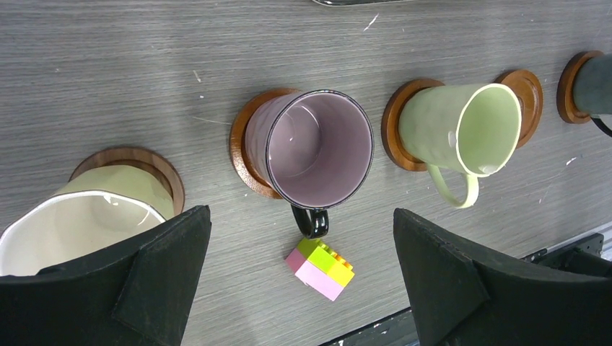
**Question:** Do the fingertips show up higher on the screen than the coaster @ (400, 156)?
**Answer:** No

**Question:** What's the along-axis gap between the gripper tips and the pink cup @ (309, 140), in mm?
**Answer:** 146 mm

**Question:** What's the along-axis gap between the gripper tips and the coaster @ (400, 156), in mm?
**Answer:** 168 mm

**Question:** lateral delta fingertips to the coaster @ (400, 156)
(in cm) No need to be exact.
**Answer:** 11 cm to the right

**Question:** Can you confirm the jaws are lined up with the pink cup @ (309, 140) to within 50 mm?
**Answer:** No

